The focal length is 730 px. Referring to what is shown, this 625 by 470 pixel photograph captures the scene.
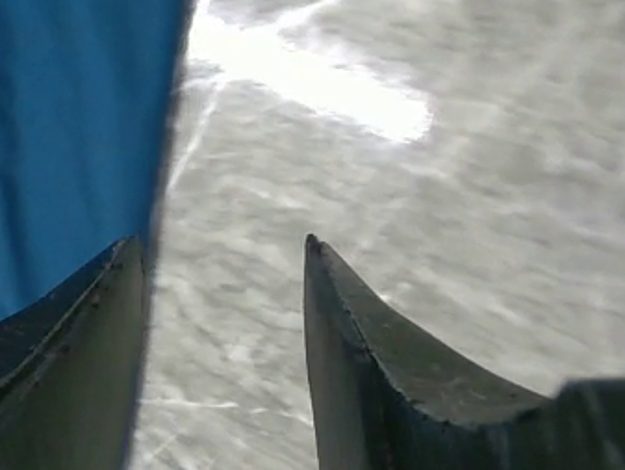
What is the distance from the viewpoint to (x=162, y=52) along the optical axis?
281 millimetres

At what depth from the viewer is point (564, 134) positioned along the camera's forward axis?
225 mm

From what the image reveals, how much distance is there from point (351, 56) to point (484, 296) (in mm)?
94

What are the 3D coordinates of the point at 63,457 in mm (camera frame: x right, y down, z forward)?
(-31, 28, 92)

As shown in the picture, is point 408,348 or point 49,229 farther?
point 49,229

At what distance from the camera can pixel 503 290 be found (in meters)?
0.256

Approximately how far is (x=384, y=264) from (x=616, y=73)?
104 mm

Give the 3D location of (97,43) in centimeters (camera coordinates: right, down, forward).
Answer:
(-9.0, -8.0, 29.3)

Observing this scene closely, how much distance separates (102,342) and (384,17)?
0.528 feet

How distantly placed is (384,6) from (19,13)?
0.561ft

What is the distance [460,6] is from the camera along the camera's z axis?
22.3 centimetres

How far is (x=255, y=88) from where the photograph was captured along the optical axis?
0.885 feet

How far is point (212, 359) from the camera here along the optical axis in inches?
13.38

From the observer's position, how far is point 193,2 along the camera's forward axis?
0.267 m

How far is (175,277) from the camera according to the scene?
0.331m

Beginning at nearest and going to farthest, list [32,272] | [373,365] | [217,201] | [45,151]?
[373,365] < [217,201] < [45,151] < [32,272]

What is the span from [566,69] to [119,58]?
0.566ft

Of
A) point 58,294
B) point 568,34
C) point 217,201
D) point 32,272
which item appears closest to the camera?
point 58,294

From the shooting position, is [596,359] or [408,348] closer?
[408,348]

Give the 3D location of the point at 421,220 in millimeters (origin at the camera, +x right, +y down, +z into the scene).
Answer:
(38, -6, 259)

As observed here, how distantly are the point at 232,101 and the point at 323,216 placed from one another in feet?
0.184

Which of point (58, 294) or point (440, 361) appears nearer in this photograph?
point (440, 361)

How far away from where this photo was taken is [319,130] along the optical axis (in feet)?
0.866
